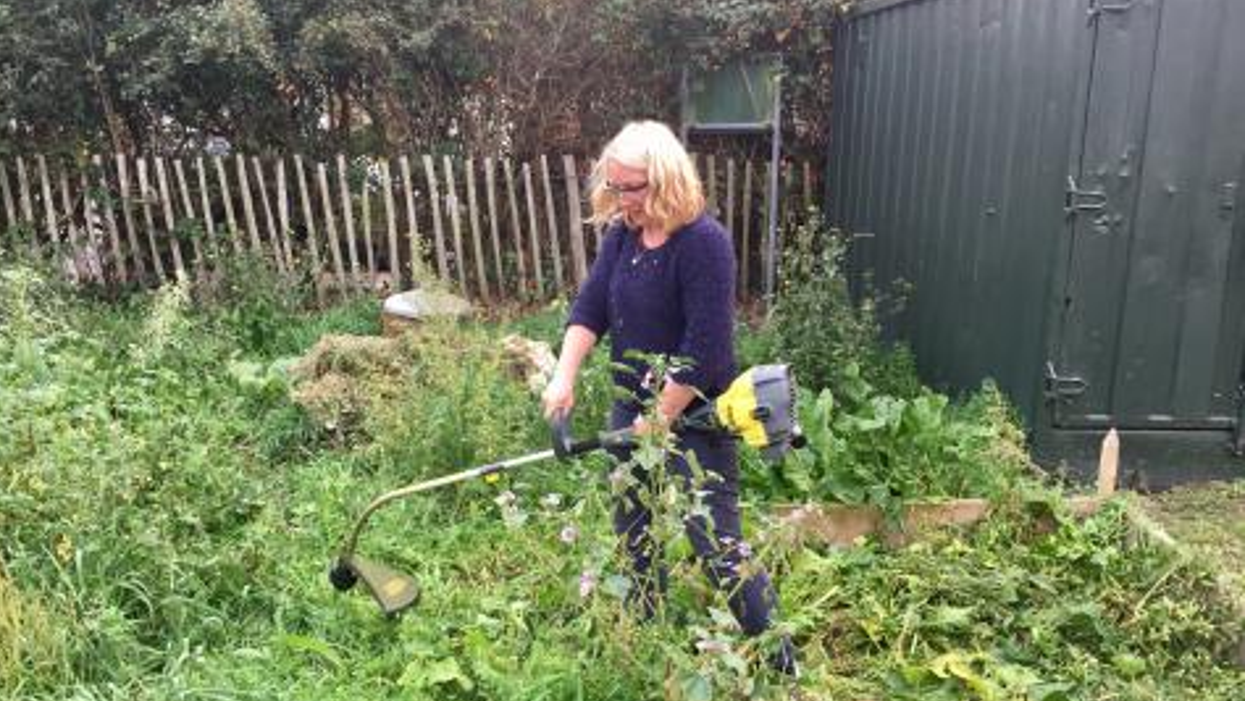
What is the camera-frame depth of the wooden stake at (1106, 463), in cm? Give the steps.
Edges: (1111, 428), (1106, 497)
Physical span across the view ≈ 29.6 cm
Span in pixels = √((1111 - 1106)² + (497 - 428)²) = 69 px
Focal length ≈ 1000 px
Depth = focal length × physical span / span in pixels = 1000 × 29.6 / 69 = 429.0 cm
